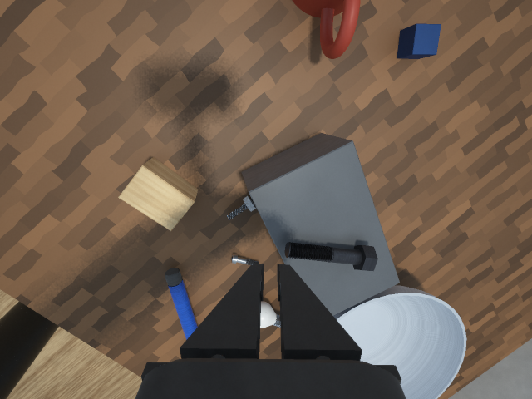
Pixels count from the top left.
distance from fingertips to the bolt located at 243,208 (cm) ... 10.8
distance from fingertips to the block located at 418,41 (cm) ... 21.8
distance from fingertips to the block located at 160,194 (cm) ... 11.0
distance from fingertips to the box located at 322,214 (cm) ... 7.0
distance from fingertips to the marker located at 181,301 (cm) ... 15.6
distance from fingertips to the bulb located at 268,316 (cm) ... 14.9
